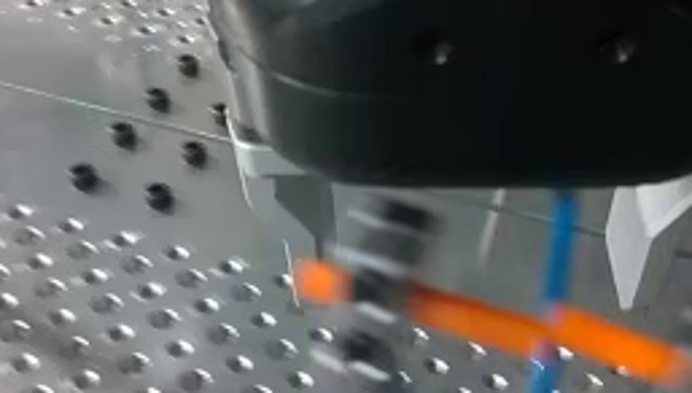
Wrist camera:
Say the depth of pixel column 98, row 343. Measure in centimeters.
Measured from the camera, pixel column 98, row 343 is 26.3 cm away.

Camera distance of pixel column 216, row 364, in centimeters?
In this image, the depth of pixel column 216, row 364 is roughly 26.0 cm.

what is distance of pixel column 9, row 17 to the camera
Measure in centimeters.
Pixel column 9, row 17 has a depth from the camera of 41.4 cm.

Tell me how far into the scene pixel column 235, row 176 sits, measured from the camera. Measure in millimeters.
From the lens, pixel column 235, row 176 is about 334 mm away.

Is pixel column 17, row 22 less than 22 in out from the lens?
yep

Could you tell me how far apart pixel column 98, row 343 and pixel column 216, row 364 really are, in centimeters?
As the crow flies, pixel column 98, row 343 to pixel column 216, row 364 is 3.8 cm.

